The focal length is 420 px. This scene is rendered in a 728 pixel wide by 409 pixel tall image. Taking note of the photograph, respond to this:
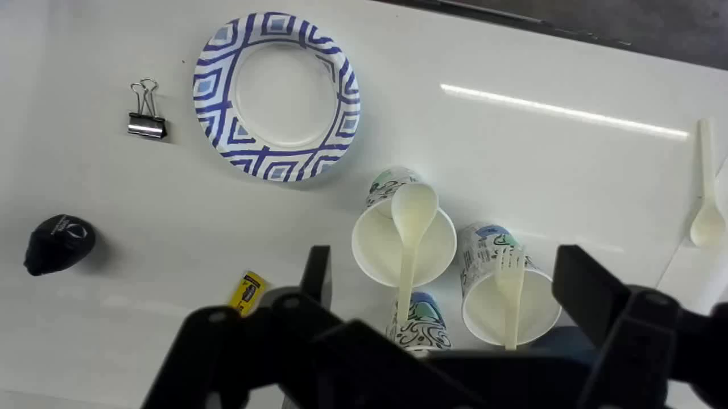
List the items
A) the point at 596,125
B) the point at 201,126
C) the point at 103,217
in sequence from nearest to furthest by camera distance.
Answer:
the point at 201,126
the point at 596,125
the point at 103,217

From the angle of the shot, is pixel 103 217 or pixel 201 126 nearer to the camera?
pixel 201 126

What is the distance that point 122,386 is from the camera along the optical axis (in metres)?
0.585

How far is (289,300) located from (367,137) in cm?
32.4

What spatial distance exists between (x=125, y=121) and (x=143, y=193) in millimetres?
80

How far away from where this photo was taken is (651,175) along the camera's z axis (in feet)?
1.418

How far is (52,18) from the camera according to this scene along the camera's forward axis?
1.262 feet

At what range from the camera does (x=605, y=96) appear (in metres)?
0.400

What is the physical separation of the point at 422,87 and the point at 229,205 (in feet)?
0.795

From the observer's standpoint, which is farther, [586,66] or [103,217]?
[103,217]

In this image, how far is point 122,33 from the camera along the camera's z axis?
1.273 feet

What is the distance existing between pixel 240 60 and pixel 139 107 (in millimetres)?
119

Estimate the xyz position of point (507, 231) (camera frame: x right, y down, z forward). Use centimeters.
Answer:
(14.6, 2.5, 43.5)

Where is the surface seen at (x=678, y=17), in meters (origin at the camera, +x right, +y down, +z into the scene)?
(0.539, -0.328, 0.722)

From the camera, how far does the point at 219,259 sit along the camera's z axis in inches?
19.37

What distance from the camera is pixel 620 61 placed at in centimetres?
38.6

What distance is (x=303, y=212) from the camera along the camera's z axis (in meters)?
0.462

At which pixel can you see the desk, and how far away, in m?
[540,176], 0.436 m
